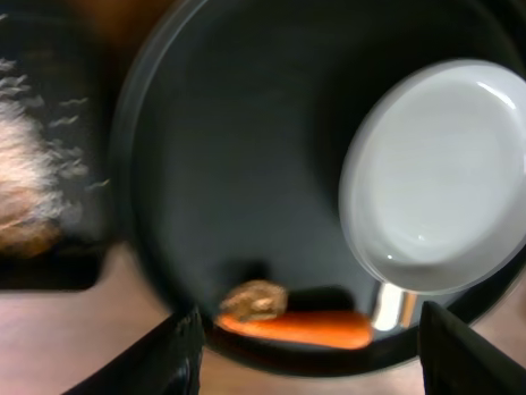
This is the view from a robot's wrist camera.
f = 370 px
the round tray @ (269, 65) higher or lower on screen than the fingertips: higher
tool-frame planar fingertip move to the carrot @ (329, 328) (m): right 0.01 / down 0.18
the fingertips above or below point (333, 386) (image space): above
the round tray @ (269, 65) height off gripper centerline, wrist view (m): up 0.04
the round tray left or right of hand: left
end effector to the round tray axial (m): 0.21
